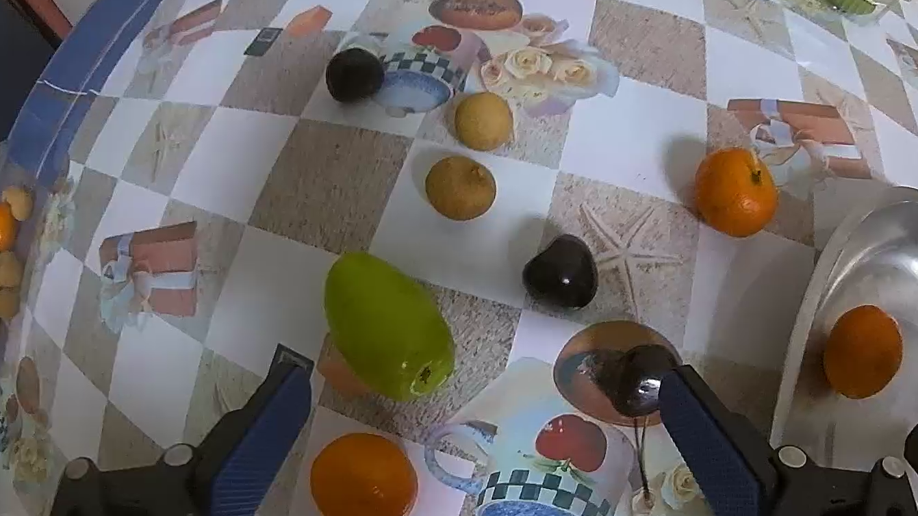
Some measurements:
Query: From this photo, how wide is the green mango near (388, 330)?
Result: 0.036 metres
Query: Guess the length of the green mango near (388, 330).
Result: 0.056 metres
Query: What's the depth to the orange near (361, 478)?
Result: 0.114 metres
